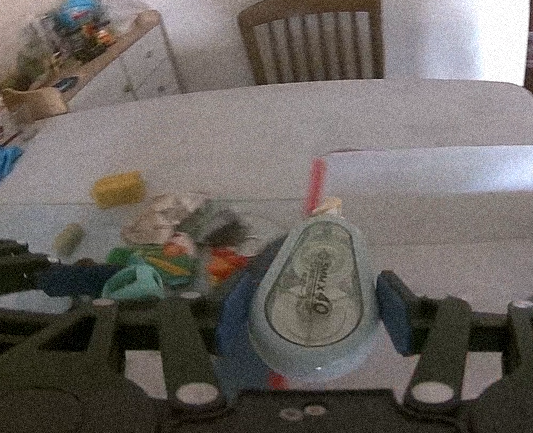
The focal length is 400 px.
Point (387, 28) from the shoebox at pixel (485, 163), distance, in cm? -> 107
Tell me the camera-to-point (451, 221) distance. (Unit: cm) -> 34
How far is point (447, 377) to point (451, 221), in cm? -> 31
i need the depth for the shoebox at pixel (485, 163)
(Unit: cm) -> 29
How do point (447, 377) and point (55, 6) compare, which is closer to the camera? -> point (447, 377)
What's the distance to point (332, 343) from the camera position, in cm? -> 12
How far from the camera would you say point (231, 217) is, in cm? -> 42
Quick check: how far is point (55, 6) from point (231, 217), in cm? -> 131
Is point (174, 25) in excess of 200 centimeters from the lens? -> No
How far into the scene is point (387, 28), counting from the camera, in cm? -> 117
